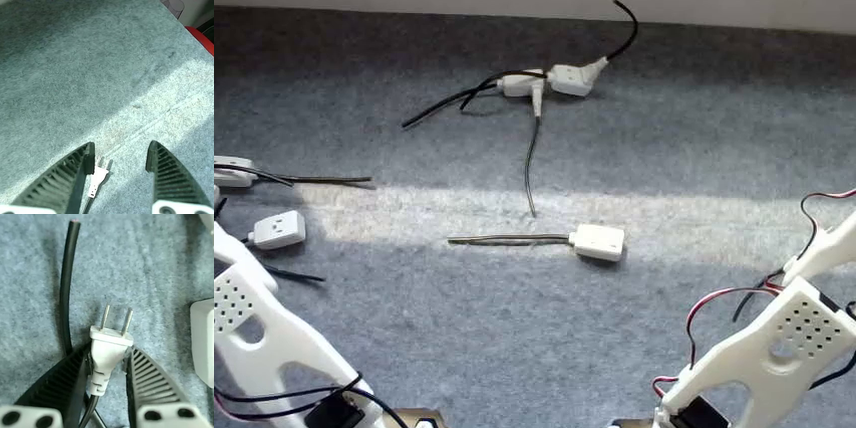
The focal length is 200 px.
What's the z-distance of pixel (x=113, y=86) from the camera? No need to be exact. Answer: 31 centimetres
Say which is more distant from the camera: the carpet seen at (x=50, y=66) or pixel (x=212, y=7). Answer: pixel (x=212, y=7)
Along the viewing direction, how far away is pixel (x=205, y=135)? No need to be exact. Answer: 30 centimetres
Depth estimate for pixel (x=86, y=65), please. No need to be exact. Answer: 32 centimetres
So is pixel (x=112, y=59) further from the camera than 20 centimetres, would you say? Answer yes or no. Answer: yes
